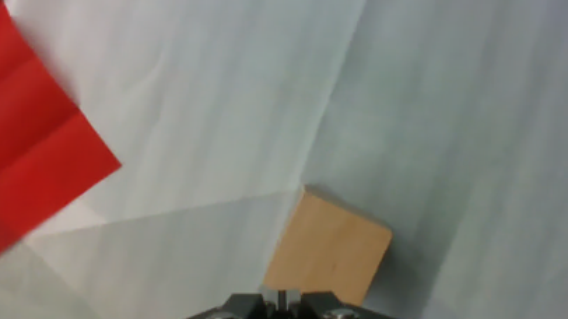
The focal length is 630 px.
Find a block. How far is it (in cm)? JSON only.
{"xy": [335, 244], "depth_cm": 36.9}
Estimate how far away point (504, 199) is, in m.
0.428
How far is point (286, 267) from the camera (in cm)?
36.8
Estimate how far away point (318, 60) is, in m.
0.427
